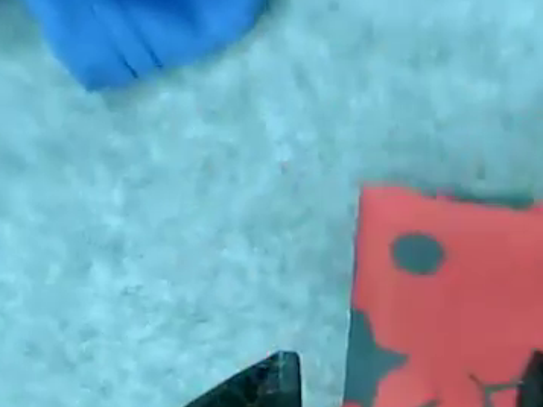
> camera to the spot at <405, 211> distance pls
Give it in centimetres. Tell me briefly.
The camera is separated from the spot at <405, 211> by 14.9 centimetres.
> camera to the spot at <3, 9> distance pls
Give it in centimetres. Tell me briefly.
The camera is separated from the spot at <3, 9> by 16.1 centimetres.
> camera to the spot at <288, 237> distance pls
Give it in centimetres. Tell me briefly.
The camera is separated from the spot at <288, 237> by 15.8 centimetres.
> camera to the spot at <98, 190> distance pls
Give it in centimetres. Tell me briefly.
The camera is separated from the spot at <98, 190> by 16.1 centimetres.
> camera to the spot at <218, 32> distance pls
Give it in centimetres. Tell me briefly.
The camera is separated from the spot at <218, 32> by 15.1 centimetres.
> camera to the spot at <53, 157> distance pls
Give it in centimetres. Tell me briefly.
The camera is separated from the spot at <53, 157> by 16.1 centimetres.
